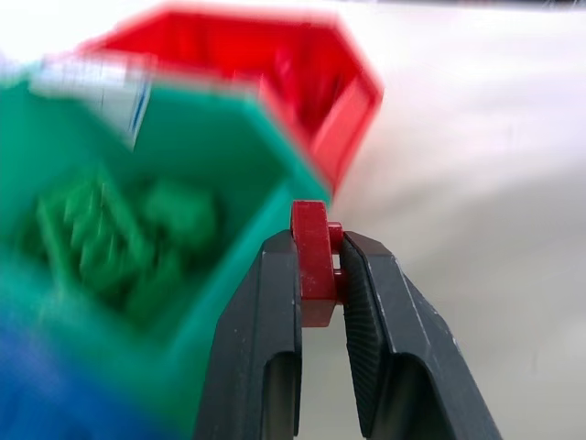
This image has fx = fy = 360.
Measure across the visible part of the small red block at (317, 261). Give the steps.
True size: about 3.6 cm
Opposite edges: (316, 200), (319, 326)
Apparent size = sqrt((319 - 316)^2 + (326 - 200)^2) = 126 px
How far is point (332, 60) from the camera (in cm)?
25.7
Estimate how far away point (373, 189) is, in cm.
23.6
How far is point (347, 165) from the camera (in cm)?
22.1
